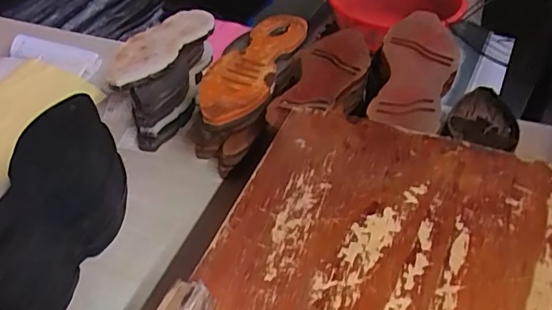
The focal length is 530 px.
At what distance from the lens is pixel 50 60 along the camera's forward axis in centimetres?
106.0

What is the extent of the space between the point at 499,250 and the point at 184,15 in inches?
27.15

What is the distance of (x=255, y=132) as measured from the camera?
0.765 m

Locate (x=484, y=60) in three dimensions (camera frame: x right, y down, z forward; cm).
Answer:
(55.4, -25.4, 145.8)

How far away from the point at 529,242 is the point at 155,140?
57.8 centimetres

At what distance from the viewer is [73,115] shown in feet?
2.281

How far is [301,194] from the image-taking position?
534mm

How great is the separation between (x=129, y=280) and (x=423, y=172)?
15.15 inches

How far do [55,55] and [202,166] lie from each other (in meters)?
0.451

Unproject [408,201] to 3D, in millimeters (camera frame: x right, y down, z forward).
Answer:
(127, 45, 524)

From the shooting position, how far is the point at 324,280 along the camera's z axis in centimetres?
46.0

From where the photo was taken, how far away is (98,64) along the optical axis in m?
1.056

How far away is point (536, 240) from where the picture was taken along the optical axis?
0.491 meters

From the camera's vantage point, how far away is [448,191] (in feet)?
1.730

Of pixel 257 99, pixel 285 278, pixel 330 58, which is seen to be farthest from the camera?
pixel 330 58

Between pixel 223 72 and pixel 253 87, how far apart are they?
0.066 metres

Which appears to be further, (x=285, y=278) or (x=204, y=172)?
(x=204, y=172)

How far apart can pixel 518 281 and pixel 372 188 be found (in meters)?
0.148

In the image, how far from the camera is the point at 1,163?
0.992m

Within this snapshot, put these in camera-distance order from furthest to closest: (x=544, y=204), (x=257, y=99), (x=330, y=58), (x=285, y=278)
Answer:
(x=330, y=58), (x=257, y=99), (x=544, y=204), (x=285, y=278)

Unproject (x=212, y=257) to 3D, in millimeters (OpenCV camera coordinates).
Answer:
(-59, 95, 488)

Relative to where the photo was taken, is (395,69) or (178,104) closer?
(395,69)

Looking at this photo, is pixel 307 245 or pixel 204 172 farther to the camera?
pixel 204 172
